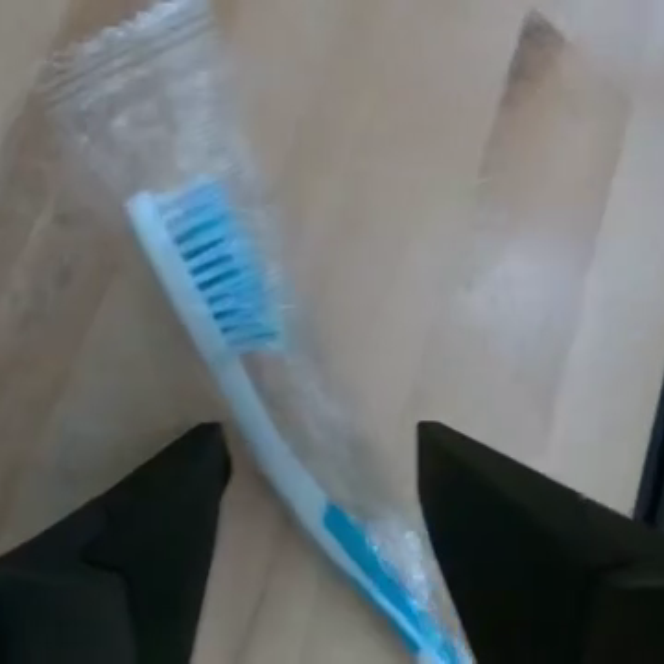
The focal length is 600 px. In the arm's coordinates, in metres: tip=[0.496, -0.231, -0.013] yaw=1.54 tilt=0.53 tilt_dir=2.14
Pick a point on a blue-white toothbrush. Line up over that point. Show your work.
Blue-white toothbrush: pixel (207, 264)
Where the gripper would land: (292, 434)
Gap right in the picture ~ -0.018 m
Gap up in the picture ~ 0.031 m
Picture right, in the arm's axes = (cos(yaw), sin(yaw)) = (cos(1.54), sin(1.54)) = (0.031, 1.000)
Picture up, in the arm's axes = (-sin(yaw), cos(yaw)) = (-1.000, 0.031)
Move = gap right * picture right + gap up * picture up = -0.018 * (0.031, 1.000) + 0.031 * (-1.000, 0.031) = (-0.032, -0.017) m
Target = tip + move = (0.496, -0.231) + (-0.032, -0.017) = (0.464, -0.248) m
Length of the move = sqrt((-0.032)**2 + (-0.017)**2) = 0.036 m
Already lined up (within 0.02 m)? 0.036 >= 0.02, so no
